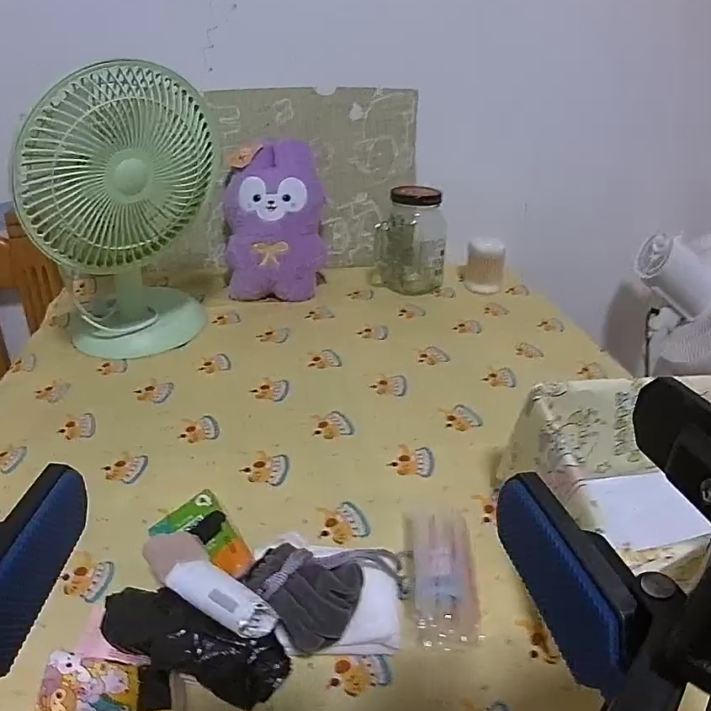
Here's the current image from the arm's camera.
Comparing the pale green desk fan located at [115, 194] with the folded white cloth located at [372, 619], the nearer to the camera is the folded white cloth.
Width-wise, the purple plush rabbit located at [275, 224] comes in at 127 millimetres.
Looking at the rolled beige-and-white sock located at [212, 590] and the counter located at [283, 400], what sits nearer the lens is the rolled beige-and-white sock.
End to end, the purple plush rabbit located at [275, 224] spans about 225 millimetres.
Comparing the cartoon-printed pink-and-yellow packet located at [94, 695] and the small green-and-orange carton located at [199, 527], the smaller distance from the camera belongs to the cartoon-printed pink-and-yellow packet.
